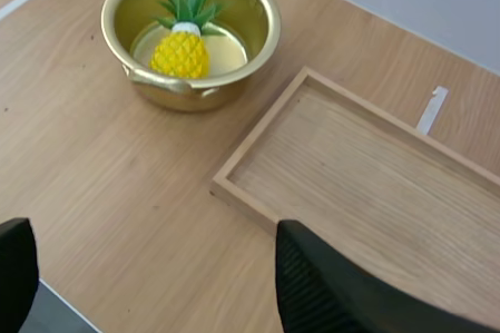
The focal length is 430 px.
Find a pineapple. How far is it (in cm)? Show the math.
Position in the image: (180, 56)
Edges: (157, 21), (204, 29)
Apparent span = √((204 − 157)² + (29 − 21)²) = 48 px
True span ≈ 4.8 cm
Distance from the camera = focal length × true span / apparent span = 430 × 4.8 / 48 = 43.0 cm
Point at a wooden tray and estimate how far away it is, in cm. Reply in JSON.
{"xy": [444, 231], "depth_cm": 36.4}
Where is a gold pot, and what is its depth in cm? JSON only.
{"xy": [250, 17], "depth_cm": 44.5}
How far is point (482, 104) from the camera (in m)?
0.452
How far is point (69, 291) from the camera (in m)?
0.330
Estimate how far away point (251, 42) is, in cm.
45.0
